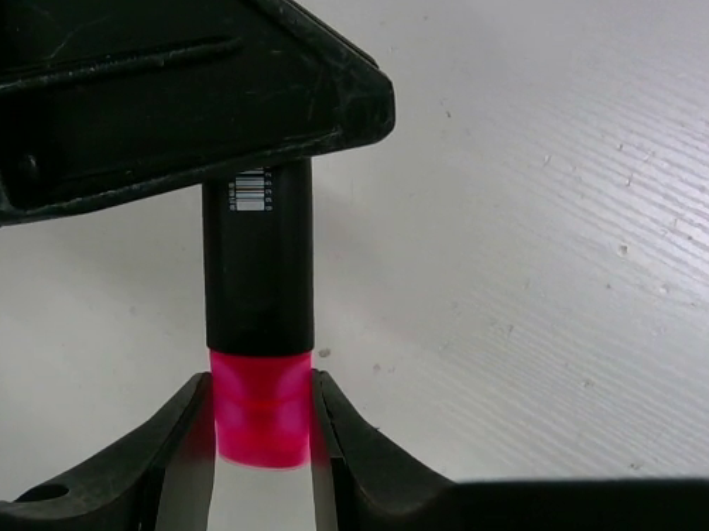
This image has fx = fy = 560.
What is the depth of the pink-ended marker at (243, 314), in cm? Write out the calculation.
Actual size ≈ 2.6 cm
Endpoints: (206, 315), (312, 314)
Size in pixels = sqrt((312 - 206)^2 + (315 - 314)^2) = 106 px
Depth = focal length * actual size / size in pixels = 560 * 2.6 / 106 = 13.7 cm
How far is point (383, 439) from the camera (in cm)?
9.7
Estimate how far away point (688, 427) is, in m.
0.201
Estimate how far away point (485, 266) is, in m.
0.226
